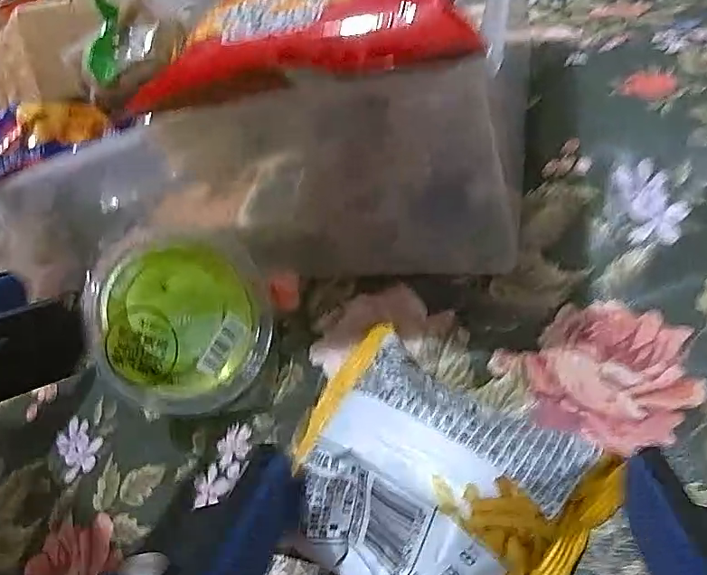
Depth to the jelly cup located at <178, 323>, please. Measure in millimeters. It's 158 millimeters away.
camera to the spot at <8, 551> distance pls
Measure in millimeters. About 160 millimeters.
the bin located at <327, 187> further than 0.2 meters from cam no
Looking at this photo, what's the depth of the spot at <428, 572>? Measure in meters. Depth: 0.095 meters.
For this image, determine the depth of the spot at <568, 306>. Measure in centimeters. 15.2 centimeters.
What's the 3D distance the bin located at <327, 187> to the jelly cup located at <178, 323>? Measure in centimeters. 5.8 centimeters or so.
